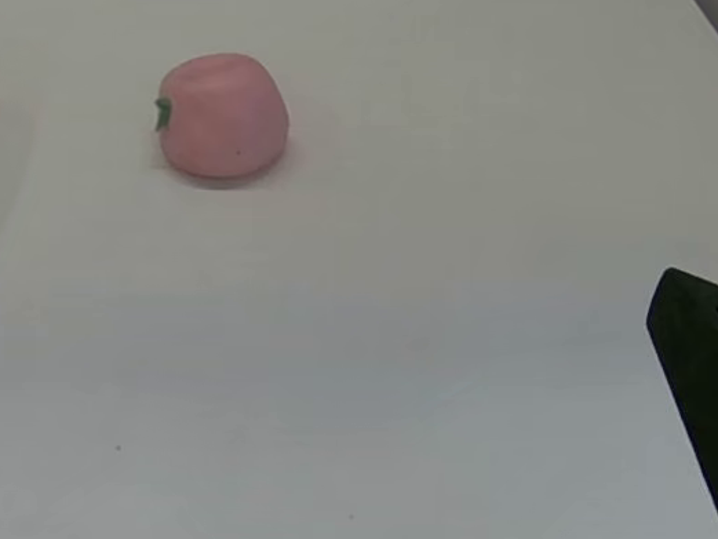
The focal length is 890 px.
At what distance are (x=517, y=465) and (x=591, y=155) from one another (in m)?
0.205

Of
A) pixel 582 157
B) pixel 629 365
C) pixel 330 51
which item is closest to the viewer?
pixel 629 365

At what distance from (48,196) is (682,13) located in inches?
16.35

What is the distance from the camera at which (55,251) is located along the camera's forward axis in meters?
0.367

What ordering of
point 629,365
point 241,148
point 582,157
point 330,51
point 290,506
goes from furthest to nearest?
point 330,51 → point 582,157 → point 241,148 → point 629,365 → point 290,506

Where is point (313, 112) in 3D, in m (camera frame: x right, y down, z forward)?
(-0.026, -0.081, 0.471)

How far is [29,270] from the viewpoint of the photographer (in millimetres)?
356

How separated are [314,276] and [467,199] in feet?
0.303

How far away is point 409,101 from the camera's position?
0.487 metres

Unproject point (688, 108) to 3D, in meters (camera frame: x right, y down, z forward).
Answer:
(0.171, -0.084, 0.510)

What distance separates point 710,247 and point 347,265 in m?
0.162

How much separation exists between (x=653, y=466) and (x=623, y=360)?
5.0cm

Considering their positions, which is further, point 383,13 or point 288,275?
point 383,13

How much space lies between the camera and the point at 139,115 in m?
0.452

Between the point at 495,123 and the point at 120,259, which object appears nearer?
the point at 120,259

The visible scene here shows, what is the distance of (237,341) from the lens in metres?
0.339

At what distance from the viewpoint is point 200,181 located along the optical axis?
415 mm

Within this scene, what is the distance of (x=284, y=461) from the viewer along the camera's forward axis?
30.0 centimetres

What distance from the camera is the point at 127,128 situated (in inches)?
17.35

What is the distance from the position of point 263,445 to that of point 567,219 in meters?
0.192

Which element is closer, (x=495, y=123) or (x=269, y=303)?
(x=269, y=303)

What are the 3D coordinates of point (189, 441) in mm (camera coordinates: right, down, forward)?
(-59, 60, 300)

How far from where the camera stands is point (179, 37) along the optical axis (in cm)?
51.7
